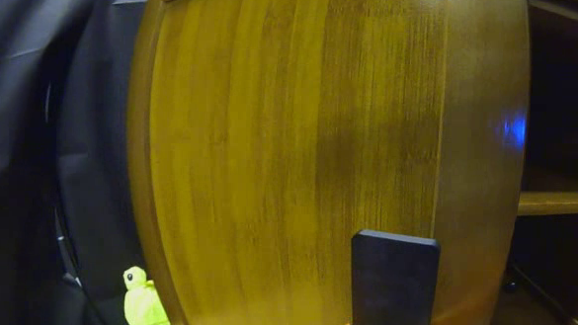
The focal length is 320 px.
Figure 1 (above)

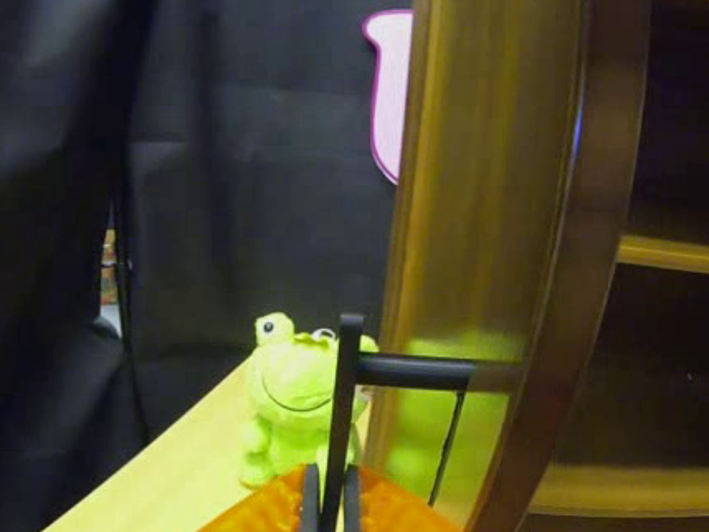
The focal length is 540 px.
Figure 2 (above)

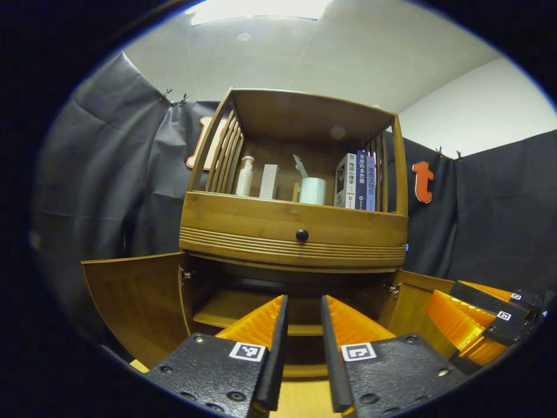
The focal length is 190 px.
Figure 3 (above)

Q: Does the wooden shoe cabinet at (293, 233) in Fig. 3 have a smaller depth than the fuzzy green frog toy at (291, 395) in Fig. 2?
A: yes
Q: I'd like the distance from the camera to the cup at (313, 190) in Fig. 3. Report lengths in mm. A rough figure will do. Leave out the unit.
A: 514
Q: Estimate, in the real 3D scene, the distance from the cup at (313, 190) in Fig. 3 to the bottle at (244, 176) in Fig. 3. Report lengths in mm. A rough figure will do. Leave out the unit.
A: 246
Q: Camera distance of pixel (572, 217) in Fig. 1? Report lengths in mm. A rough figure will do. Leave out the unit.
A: 333
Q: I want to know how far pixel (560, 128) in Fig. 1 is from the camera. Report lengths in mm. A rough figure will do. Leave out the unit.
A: 367
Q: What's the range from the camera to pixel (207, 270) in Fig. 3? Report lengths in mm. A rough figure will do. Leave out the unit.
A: 528
